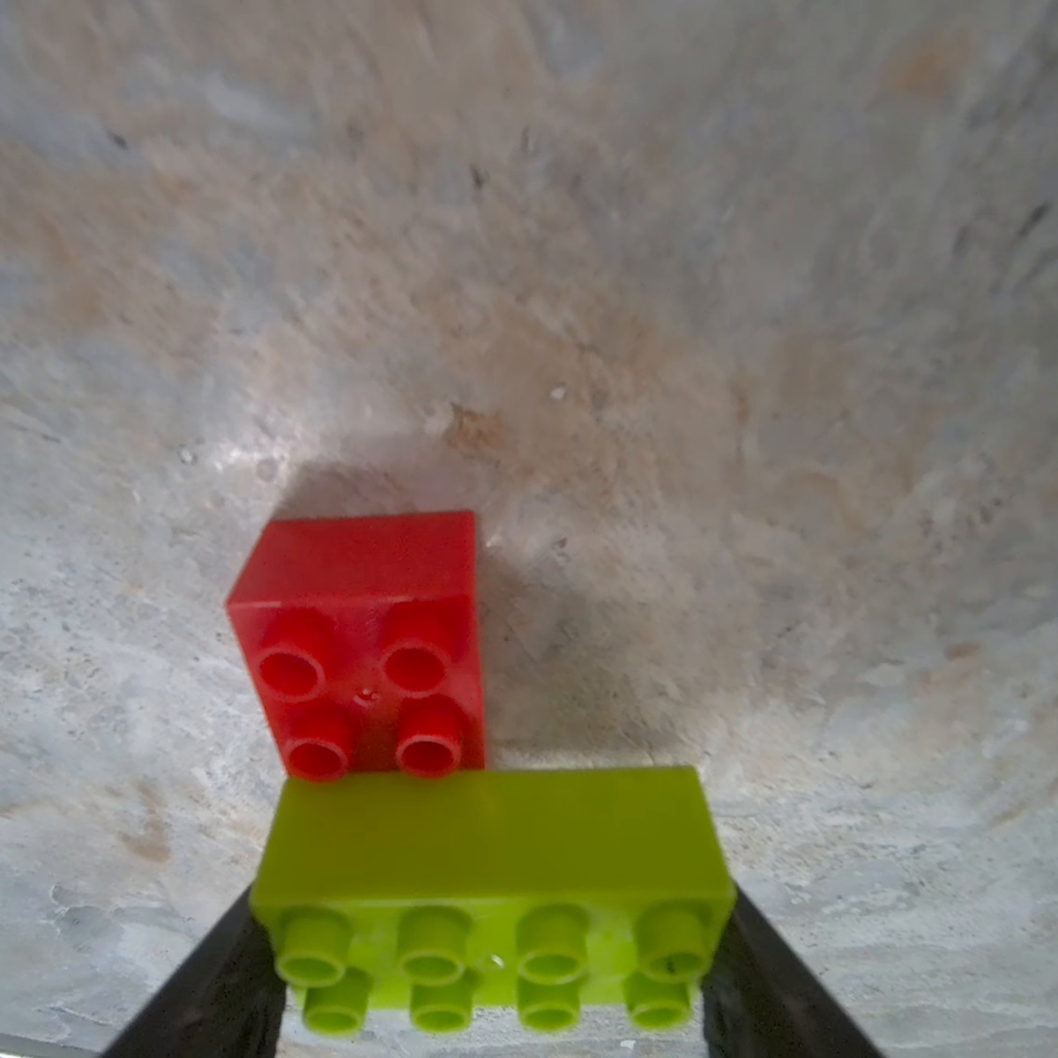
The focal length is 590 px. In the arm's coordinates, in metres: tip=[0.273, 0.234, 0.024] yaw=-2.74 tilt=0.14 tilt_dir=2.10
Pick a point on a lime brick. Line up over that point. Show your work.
Lime brick: pixel (489, 852)
Going straight down, the gripper lands at: (484, 898)
Gap right in the picture ≈ 0.000 m
Gap up in the picture ≈ 0.022 m
Picture right, in the arm's axes = (cos(yaw), sin(yaw)) = (cos(-2.74), sin(-2.74)) = (-0.920, -0.391)
Picture up, in the arm's axes = (-sin(yaw), cos(yaw)) = (0.391, -0.920)
Move = gap right × picture right + gap up × picture up = 0.000 × (-0.920, -0.391) + 0.022 × (0.391, -0.920) = (0.009, -0.020) m
New position = tip + move = (0.273, 0.234) + (0.009, -0.020) = (0.282, 0.214) m
Distance to move = √(0.009² + (-0.020)²) = 0.022 m
Lined up before moving (within 0.02 m)? 0.022 ≥ 0.02, so no
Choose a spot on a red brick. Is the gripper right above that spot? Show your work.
Red brick: pixel (366, 642)
Going straight down, the gripper lands at: (484, 898)
Gap right in the picture ≈ -0.015 m
Gap up in the picture ≈ 0.047 m
Picture right, in the arm's axes = (cos(yaw), sin(yaw)) = (cos(-2.74), sin(-2.74)) = (-0.920, -0.391)
Picture up, in the arm's axes = (-sin(yaw), cos(yaw)) = (0.391, -0.920)
Move = gap right × picture right + gap up × picture up = -0.015 × (-0.920, -0.391) + 0.047 × (0.391, -0.920) = (0.032, -0.037) m
New position = tip + move = (0.273, 0.234) + (0.032, -0.037) = (0.305, 0.197) m
Distance to move = √(0.032² + (-0.037)²) = 0.049 m
Lined up (within 0.02 m)? 0.049 ≥ 0.02, so no
